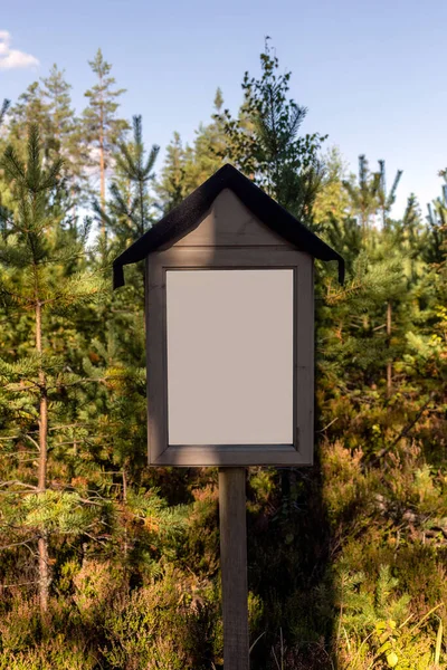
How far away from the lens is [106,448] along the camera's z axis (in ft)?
15.7

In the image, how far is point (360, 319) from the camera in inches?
334

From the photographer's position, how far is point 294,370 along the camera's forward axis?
2055 millimetres

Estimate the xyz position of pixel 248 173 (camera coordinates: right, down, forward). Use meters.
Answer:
(0.30, -1.90, 6.13)

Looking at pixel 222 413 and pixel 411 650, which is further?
pixel 411 650

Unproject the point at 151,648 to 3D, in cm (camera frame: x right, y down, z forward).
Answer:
(-48, 209, 348)

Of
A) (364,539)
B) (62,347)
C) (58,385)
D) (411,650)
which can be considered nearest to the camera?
(411,650)

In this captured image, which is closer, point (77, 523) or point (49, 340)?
point (77, 523)

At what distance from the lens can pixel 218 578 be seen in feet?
14.9

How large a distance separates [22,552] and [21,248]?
9.64 feet

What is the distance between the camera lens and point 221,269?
2053mm

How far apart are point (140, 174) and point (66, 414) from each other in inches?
118

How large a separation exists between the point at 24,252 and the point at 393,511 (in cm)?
451

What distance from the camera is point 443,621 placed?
12.6 feet

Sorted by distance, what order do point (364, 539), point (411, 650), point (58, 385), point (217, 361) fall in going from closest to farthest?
point (217, 361) < point (411, 650) < point (58, 385) < point (364, 539)

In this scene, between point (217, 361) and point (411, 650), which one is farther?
point (411, 650)

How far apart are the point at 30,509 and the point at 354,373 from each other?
6.25m

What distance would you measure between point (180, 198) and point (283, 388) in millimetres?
5409

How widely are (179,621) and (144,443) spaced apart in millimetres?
1390

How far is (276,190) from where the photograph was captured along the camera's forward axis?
5.59 metres

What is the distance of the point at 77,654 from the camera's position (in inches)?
133

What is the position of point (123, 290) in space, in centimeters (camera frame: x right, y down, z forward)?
(-122, -54, 636)

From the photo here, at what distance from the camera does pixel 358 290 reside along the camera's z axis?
5086 mm
